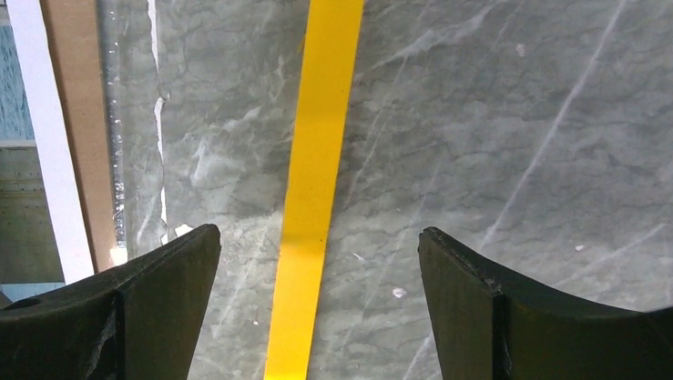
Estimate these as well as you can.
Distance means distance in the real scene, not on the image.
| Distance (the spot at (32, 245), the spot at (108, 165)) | 0.053 meters. |
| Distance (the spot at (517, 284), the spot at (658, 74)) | 0.167 meters. |
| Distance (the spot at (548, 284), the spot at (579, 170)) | 0.063 meters. |
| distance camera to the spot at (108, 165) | 0.177 meters. |
